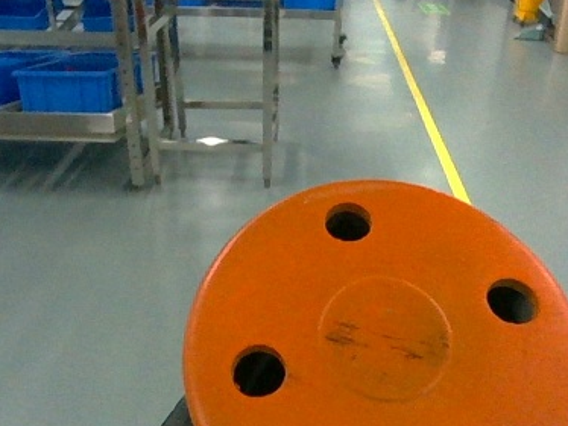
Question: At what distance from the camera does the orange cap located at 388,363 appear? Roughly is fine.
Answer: 6 centimeters

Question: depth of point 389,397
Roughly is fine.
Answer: 6 centimeters

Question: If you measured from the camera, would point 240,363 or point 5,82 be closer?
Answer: point 240,363

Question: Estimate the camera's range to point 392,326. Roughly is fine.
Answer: 6 centimeters

